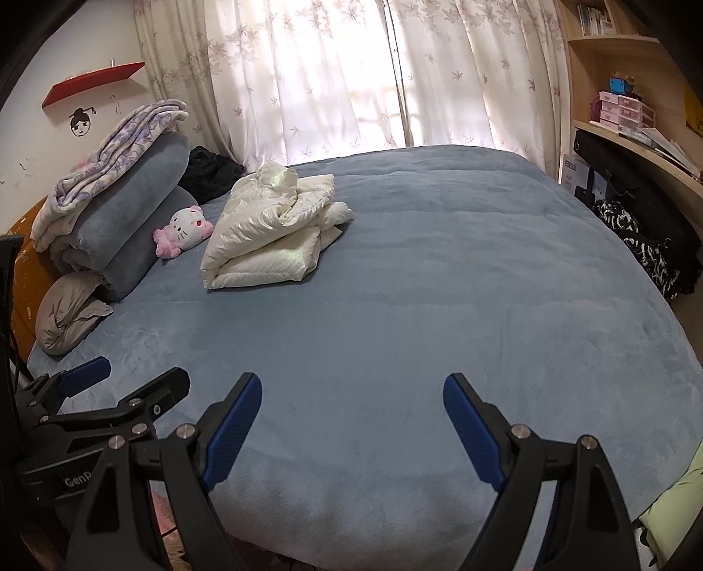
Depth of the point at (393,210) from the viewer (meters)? I'd say 0.695 m.
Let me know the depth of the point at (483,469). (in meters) Roughly 0.074 m from the viewpoint.
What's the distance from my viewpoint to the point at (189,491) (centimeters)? The point at (189,491) sits about 5.2 cm away.
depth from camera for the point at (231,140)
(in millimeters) 1244 mm.
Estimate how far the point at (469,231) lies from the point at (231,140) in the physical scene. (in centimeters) Approximately 141.5 cm.
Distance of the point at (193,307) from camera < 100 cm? yes
